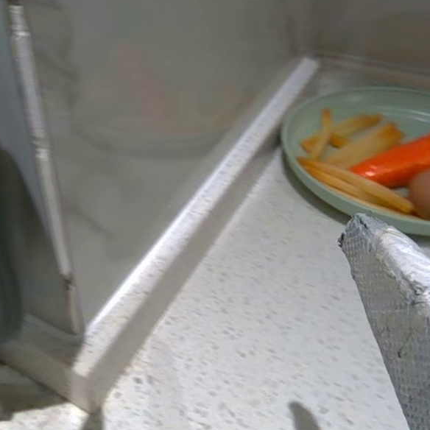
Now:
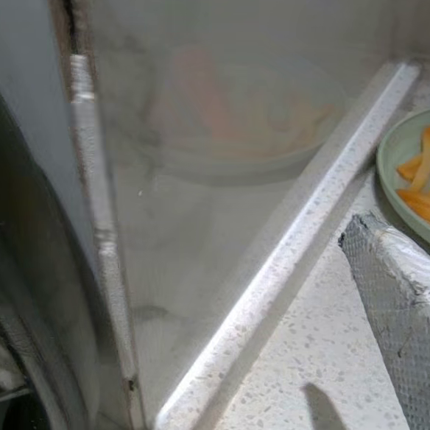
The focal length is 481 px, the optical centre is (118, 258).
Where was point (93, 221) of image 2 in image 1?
[29, 130]
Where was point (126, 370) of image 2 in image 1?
[62, 266]
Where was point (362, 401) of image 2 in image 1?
[264, 318]
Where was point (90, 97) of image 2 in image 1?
[25, 35]
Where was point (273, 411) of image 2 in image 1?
[192, 329]
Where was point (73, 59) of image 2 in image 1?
[12, 8]
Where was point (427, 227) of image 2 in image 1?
[318, 184]
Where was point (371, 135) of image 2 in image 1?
[276, 113]
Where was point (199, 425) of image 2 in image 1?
[128, 332]
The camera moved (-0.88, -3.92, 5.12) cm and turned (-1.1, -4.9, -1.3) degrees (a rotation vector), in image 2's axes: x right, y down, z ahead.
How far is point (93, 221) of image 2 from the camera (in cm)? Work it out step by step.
Match in image 1: (29, 130)
Lens distortion: small
With the camera's turn undone = (29, 130) rotated by (1.1, 4.9, 1.3) degrees = (74, 120)
Disparity in y = 120 − 221 = -101 px
Pixels from centre = 120 − 258 = -138 px
Depth = (focal length × move down − pixels from centre × move ahead) / disparity = (481 × (-3.92) − (-138) × 5.12) / (-101) = (-1885.52 − (-706.56)) / (-101) = -1178.96 / (-101) = 11.7 cm
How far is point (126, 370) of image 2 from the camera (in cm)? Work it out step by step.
Match in image 1: (62, 266)
Lens distortion: small
With the camera's turn undone = (62, 266) rotated by (1.1, 4.9, 1.3) degrees = (103, 256)
Disparity in y = 256 − 370 = -114 px
Pixels from centre = 256 − 258 = -2 px
Depth = (focal length × move down − pixels from centre × move ahead) / disparity = (481 × (-3.92) − (-2) × 5.12) / (-114) = (-1885.52 − (-10.24)) / (-114) = -1875.28 / (-114) = 16.4 cm
